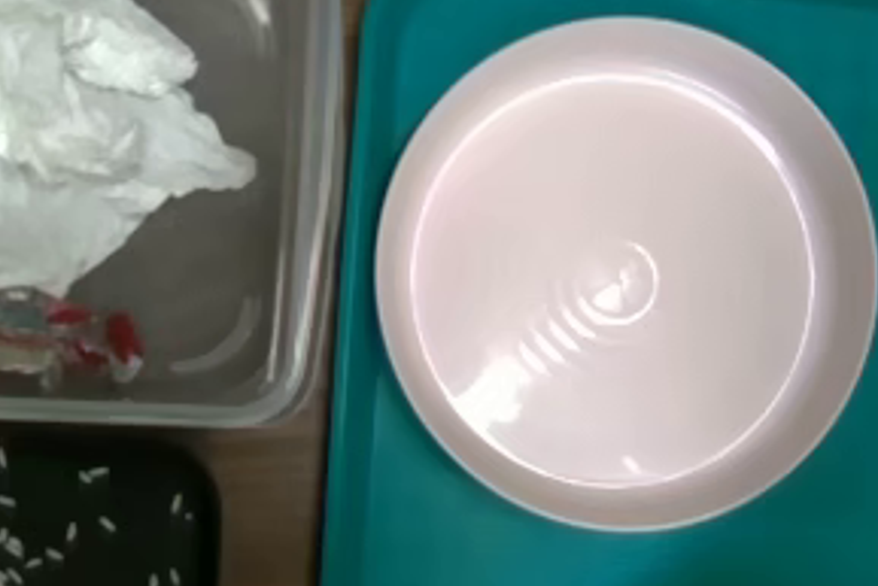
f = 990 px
The true width of the white plate at (630,235) is 18.7 cm.
The white plate at (630,235) appears at a camera distance of 37.7 cm.
